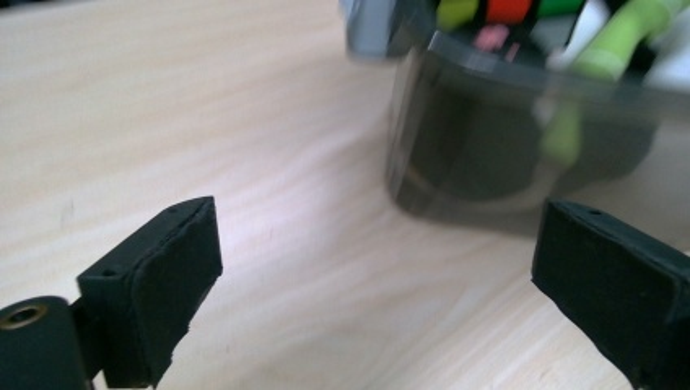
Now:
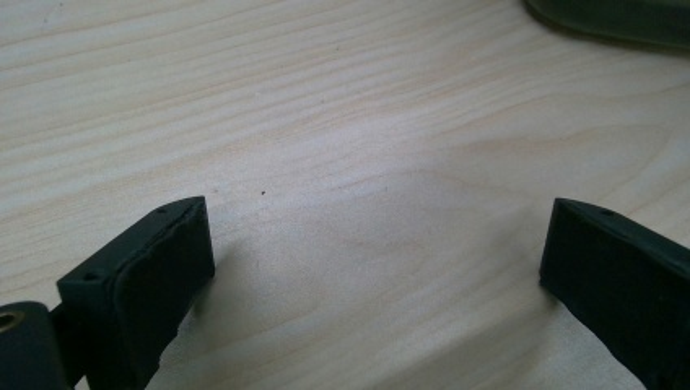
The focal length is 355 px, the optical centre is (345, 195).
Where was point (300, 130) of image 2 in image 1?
[249, 300]
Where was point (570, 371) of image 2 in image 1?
out of view
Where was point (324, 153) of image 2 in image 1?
[265, 316]
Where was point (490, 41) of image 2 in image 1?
[368, 221]
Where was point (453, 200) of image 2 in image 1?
[341, 342]
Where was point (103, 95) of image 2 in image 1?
hidden
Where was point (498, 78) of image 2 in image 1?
[372, 251]
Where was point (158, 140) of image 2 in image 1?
hidden
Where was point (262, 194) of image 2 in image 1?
[228, 348]
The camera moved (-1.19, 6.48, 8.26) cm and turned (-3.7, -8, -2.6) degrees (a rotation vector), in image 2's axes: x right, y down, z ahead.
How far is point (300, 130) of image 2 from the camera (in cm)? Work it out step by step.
Match in image 1: (249, 300)
Lens distortion: small
Without the rotation = (249, 300) rotated by (3.7, 8, 2.6) degrees = (298, 270)
Disparity in y = 270 - 130 = 140 px
Pixels from centre = 270 - 195 = 75 px
Depth = (focal length * move down - pixels from centre * move ahead) / disparity = (355 * 6.48 - 75 * 8.26) / 140 = (2300.4 - 619.5) / 140 = 1680.9 / 140 = 12.0 cm
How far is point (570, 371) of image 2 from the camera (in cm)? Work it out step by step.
Match in image 1: out of view, so can't triangulate
Depth by eye ≈ 8.6 cm
